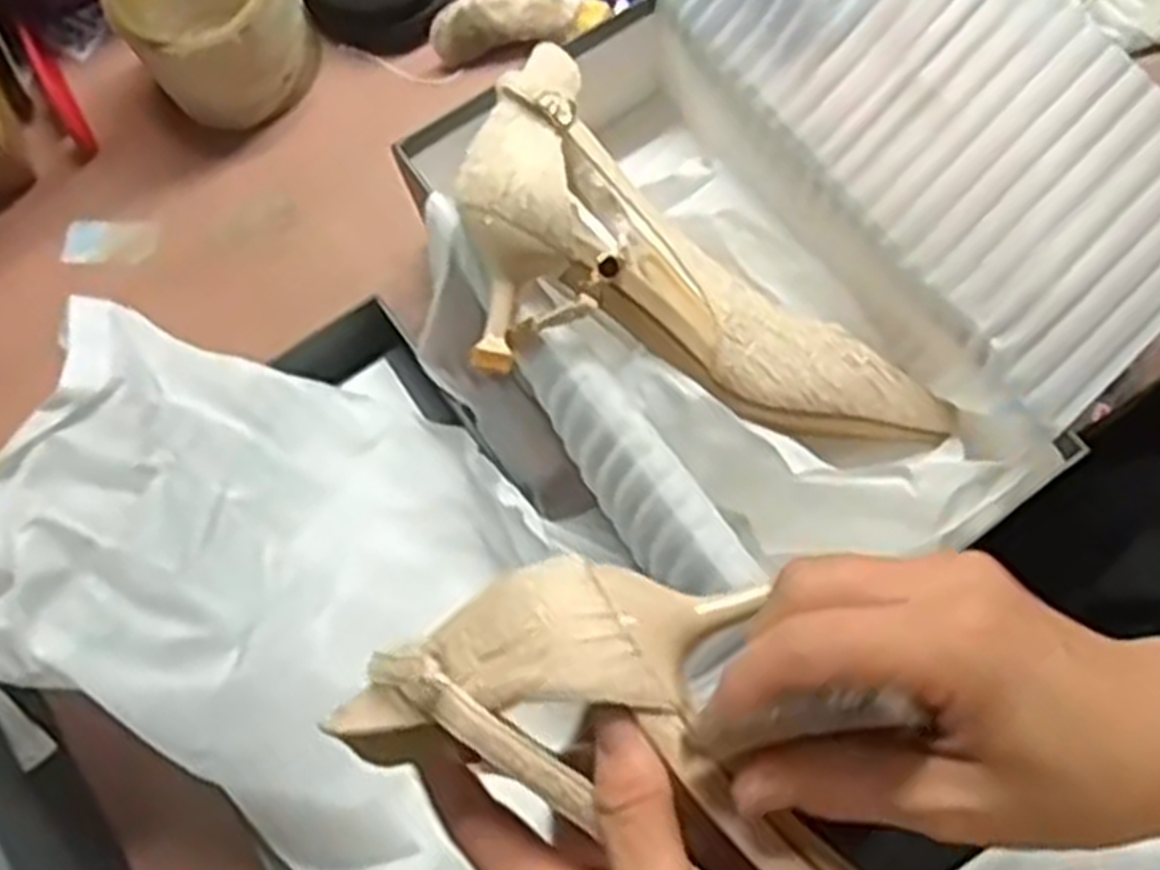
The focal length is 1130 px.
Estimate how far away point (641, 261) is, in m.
0.469
